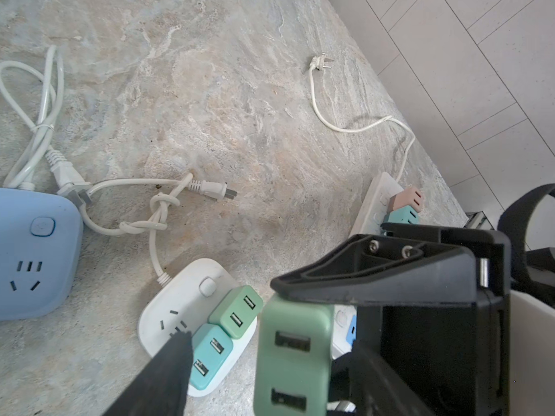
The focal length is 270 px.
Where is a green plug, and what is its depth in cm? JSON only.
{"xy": [292, 355], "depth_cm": 9.5}
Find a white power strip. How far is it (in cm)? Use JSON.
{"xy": [185, 289], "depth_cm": 26.8}
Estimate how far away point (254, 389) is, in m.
0.097
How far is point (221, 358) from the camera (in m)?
0.219
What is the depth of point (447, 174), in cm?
68.9
